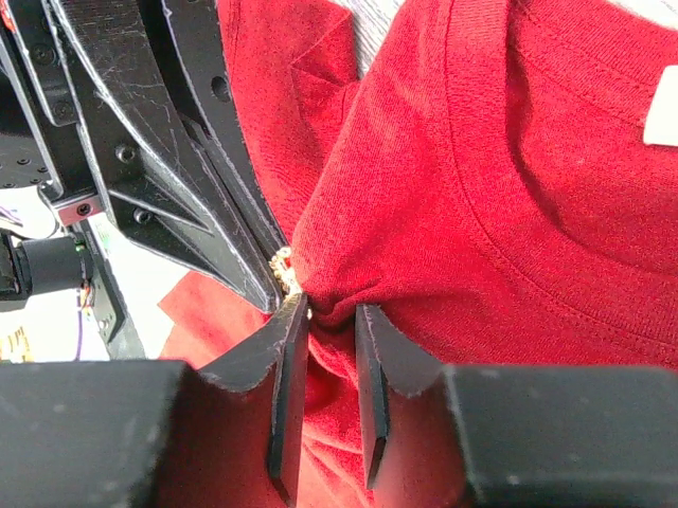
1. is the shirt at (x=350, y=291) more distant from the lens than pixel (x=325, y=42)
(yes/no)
No.
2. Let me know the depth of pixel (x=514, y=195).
13.6 centimetres.
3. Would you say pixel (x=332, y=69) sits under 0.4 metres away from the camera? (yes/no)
Yes.
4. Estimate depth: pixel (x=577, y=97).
12.6 centimetres.
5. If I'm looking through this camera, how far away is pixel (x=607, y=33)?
11.9 centimetres.
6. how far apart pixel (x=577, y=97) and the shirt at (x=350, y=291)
9.3 centimetres.
